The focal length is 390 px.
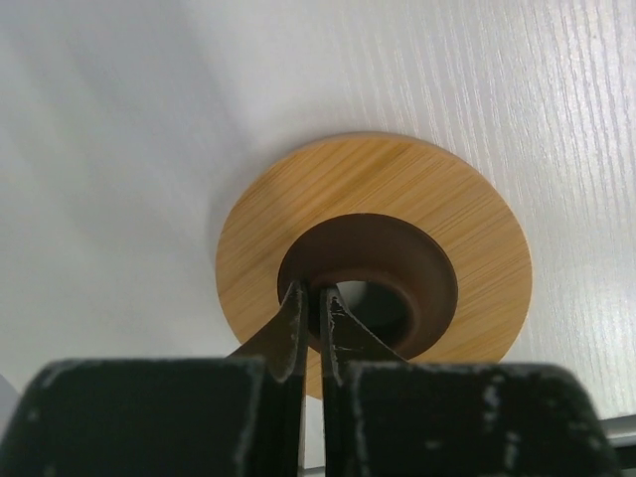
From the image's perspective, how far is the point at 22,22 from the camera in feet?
0.412

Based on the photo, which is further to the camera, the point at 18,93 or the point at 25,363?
the point at 25,363

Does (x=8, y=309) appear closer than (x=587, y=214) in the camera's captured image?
No

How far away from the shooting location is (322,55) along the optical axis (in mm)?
121

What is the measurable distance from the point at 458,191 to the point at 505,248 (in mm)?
28

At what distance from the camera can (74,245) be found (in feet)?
0.531

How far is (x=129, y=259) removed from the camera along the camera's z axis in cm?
16.2

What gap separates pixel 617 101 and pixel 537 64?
0.092 feet

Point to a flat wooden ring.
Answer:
[467,248]

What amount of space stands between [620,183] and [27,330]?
0.257 m

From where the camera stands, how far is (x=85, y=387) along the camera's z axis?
33 millimetres

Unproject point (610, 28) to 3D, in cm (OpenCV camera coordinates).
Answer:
(8.3, -6.2, 11.1)

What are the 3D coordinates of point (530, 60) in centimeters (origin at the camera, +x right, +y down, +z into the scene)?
(6.3, -5.5, 11.7)

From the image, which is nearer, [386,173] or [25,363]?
[386,173]

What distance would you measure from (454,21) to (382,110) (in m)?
0.032

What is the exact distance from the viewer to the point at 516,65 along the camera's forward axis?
118 millimetres

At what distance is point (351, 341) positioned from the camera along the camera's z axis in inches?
3.42

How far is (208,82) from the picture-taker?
0.128 meters
